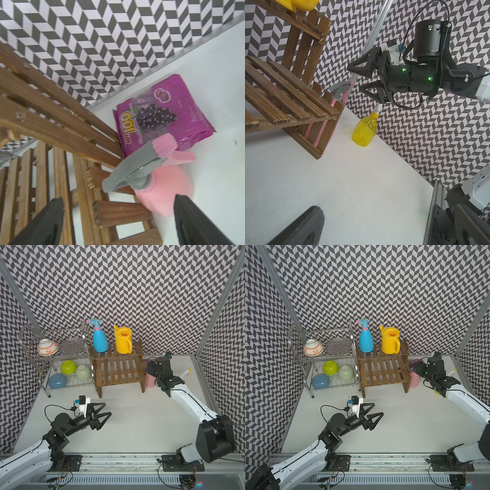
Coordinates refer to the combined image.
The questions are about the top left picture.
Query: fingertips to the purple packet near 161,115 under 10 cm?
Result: No
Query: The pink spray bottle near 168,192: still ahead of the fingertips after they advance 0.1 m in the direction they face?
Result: No
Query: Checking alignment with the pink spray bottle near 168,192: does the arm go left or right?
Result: Right
